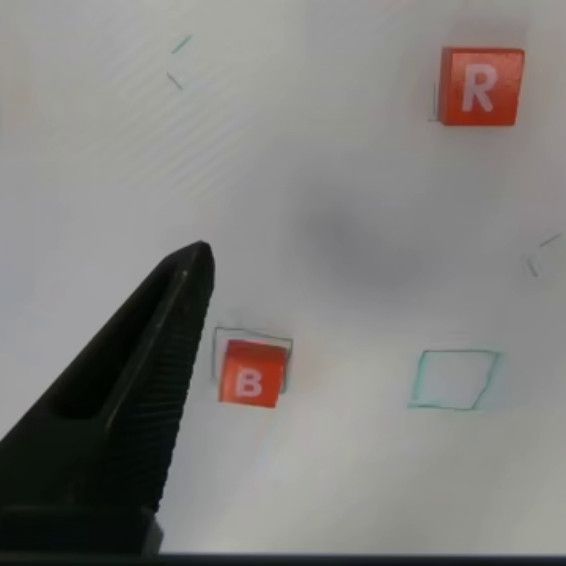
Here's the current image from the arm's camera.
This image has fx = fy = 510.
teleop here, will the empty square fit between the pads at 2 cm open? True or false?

False

